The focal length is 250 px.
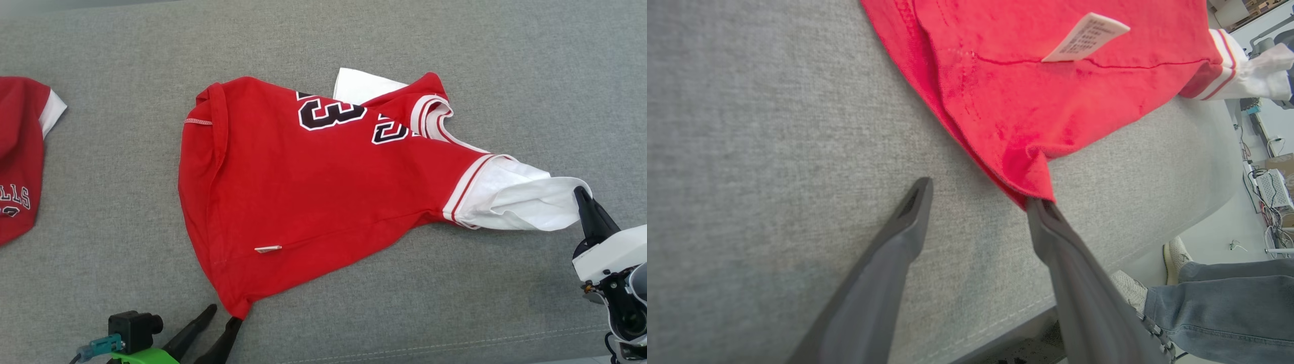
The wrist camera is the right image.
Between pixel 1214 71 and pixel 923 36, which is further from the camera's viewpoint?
pixel 1214 71

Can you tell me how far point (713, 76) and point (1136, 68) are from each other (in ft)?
0.75

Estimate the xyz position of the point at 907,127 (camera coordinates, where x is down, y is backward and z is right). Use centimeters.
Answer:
(-1.8, -9.2, -2.3)

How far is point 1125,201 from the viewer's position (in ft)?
0.56

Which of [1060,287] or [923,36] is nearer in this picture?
[1060,287]

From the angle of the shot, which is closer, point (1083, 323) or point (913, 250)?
point (1083, 323)

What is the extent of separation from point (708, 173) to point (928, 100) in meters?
0.07

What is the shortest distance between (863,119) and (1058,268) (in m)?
0.08

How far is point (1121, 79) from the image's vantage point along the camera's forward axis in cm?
16.8

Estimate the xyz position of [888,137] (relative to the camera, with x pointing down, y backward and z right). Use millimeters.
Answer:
(-13, -88, -29)

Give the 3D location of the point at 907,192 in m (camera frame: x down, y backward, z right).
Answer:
(0.007, -0.090, -0.023)

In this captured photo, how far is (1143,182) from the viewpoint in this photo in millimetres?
184

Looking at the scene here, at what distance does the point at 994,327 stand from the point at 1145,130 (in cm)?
18.5

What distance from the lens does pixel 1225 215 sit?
1.22m

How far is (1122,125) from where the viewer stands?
164 millimetres

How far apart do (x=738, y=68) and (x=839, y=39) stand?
0.03m

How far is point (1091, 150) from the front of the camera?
0.15 meters

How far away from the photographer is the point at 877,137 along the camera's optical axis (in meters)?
0.09

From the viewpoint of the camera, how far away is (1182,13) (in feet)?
0.64

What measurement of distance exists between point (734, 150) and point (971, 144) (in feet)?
0.24

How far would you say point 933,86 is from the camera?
0.325 ft

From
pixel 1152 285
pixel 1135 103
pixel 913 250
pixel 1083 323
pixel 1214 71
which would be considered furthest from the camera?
pixel 1152 285

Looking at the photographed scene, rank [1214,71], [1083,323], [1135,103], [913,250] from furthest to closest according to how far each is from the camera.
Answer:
[1214,71], [1135,103], [913,250], [1083,323]
